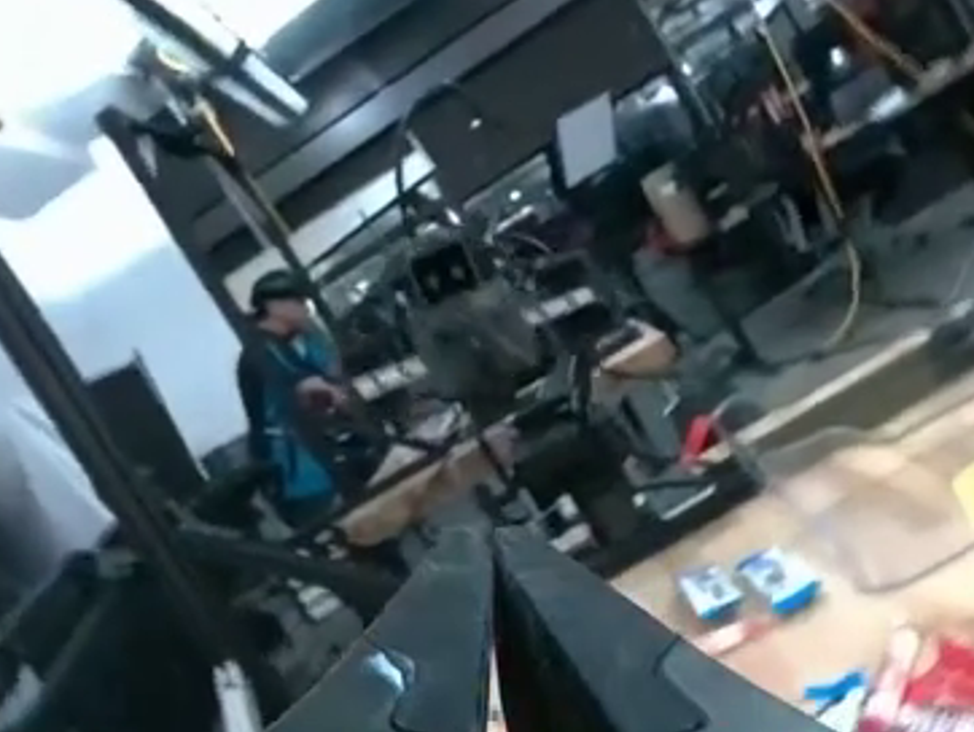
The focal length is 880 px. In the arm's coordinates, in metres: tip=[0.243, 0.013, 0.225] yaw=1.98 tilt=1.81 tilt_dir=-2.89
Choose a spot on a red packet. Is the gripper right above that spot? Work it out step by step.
Red packet: pixel (951, 698)
Going straight down, the gripper lands: below the picture
Offset right in the picture ≈ 0.123 m
Offset up in the picture ≈ 0.264 m
Picture right, in the arm's axes = (cos(yaw), sin(yaw)) = (cos(1.98), sin(1.98)) = (-0.398, 0.917)
Picture up, in the arm's axes = (-sin(yaw), cos(yaw)) = (-0.917, -0.398)
Move = offset right × picture right + offset up × picture up = 0.123 × (-0.398, 0.917) + 0.264 × (-0.917, -0.398) = (-0.291, 0.008) m
New position = tip + move = (0.243, 0.013) + (-0.291, 0.008) = (-0.048, 0.021) m
Length of the move = √((-0.291)² + 0.008²) = 0.291 m
Lined up (within 0.02 m)? 0.291 ≥ 0.02, so no
